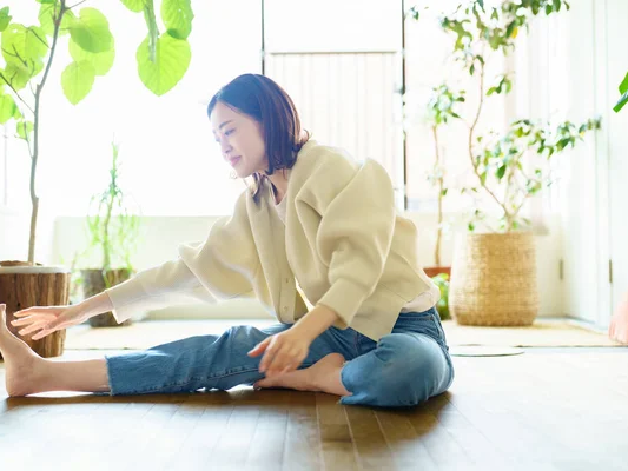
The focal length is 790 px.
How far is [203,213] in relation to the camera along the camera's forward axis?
476 cm

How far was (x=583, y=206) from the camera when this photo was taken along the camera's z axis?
156 inches

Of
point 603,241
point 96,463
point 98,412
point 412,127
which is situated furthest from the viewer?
point 412,127

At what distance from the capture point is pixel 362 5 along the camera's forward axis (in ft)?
15.7

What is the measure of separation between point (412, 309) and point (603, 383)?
0.61m

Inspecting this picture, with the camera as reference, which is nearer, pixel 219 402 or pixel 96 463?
pixel 96 463

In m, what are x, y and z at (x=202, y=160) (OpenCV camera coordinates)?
(-0.67, -0.45, 4.74)

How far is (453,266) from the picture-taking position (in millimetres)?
4074

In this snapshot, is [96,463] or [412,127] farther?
[412,127]

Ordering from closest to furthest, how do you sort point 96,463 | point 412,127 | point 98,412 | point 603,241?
point 96,463, point 98,412, point 603,241, point 412,127

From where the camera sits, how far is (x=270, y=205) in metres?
1.83

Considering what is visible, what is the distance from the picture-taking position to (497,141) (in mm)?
4054

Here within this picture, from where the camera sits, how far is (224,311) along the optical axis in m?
4.48

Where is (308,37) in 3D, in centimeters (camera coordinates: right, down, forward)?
(-4, -119, 474)

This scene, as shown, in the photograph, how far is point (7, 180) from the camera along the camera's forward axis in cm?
366

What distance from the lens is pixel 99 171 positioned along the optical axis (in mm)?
4688

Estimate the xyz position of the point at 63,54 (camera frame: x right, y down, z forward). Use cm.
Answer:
(-144, -104, 451)

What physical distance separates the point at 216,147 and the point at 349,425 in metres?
3.49

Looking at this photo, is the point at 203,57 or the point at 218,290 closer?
the point at 218,290

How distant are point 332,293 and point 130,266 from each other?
2893mm

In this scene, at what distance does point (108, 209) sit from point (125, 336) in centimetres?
93

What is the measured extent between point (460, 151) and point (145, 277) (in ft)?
10.5

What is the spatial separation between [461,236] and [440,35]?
4.50 ft
